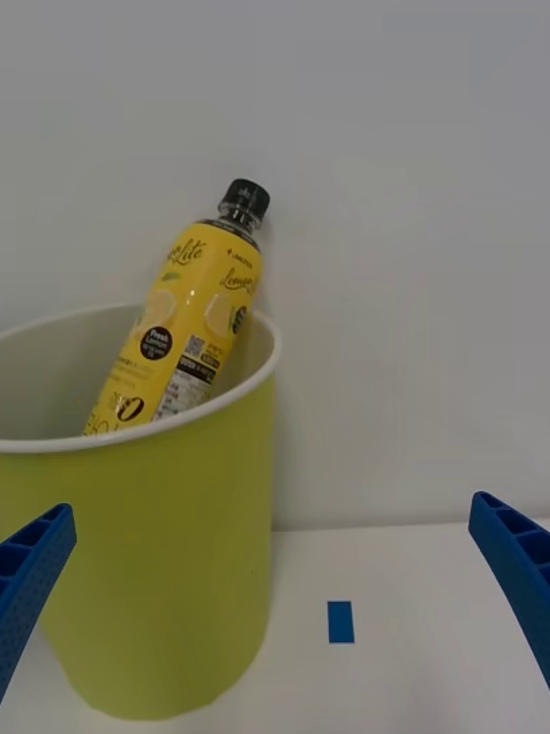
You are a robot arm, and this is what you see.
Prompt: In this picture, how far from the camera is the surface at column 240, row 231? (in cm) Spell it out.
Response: thirty-four centimetres

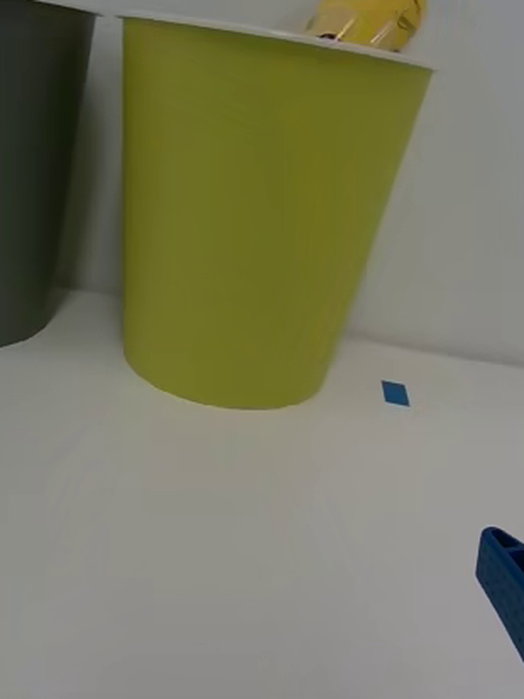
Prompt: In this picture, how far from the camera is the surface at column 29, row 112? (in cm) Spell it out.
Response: forty centimetres

